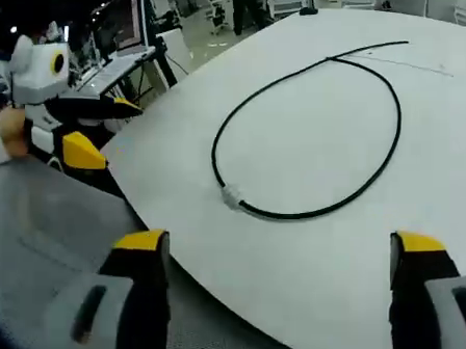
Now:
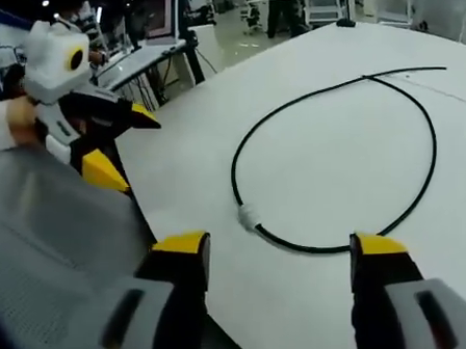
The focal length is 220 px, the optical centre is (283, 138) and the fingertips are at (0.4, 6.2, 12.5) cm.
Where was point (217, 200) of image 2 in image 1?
[201, 186]
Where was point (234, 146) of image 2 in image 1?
[212, 137]
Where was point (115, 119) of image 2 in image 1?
[99, 118]
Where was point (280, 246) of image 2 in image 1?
[264, 218]
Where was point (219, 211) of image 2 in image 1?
[204, 195]
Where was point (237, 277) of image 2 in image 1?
[228, 252]
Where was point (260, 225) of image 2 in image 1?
[243, 201]
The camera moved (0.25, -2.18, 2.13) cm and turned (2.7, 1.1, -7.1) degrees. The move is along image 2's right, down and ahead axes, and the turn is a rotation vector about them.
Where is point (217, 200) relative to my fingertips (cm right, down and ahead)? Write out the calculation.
In image 1: (201, 186)
Lens distortion: too large to triangulate
Estimated depth ~ 28.3 cm
Right of the camera ~ -8.9 cm
Down from the camera ~ 8.6 cm
From the fingertips = (right, down, depth) - fingertips = (-8.9, 8.6, 28.3) - (0.4, 6.2, 12.5) = (-9.3, 2.4, 15.8) cm
Between the fingers? no
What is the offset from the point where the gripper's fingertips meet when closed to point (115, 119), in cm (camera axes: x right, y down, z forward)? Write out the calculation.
In image 1: (99, 118)
Lens distortion: too large to triangulate
Estimated depth ~ 21.4 cm
Right of the camera ~ -20.7 cm
Down from the camera ~ -2.3 cm
From the fingertips = (right, down, depth) - fingertips = (-20.7, -2.3, 21.4) - (0.4, 6.2, 12.5) = (-21.1, -8.5, 8.9) cm
Between the fingers? no
